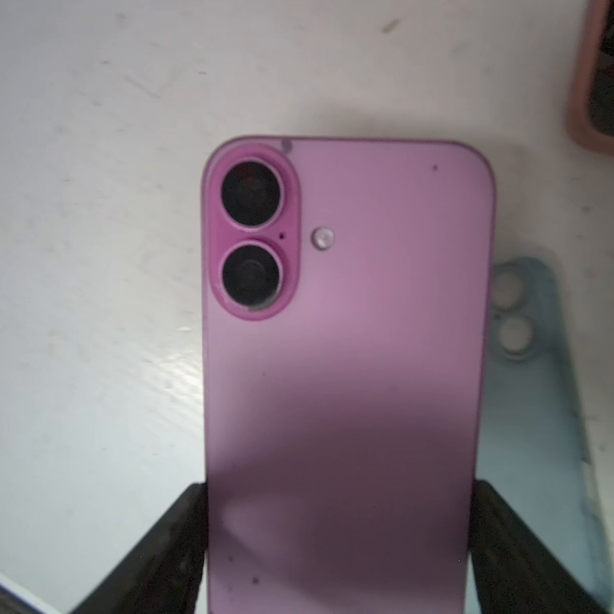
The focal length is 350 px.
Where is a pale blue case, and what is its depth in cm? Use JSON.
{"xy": [533, 451], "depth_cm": 14.8}
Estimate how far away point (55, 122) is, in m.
0.146
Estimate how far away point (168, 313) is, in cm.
14.9
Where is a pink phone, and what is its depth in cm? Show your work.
Pixel: (349, 228)
Edge pixels: (204, 375), (481, 375)
Size in pixels = 481 - 204 = 277 px
Actual size ≈ 7.2 cm
Depth = focal length × actual size / size in pixels = 350 × 7.2 / 277 = 9.1 cm
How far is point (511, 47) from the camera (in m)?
0.139
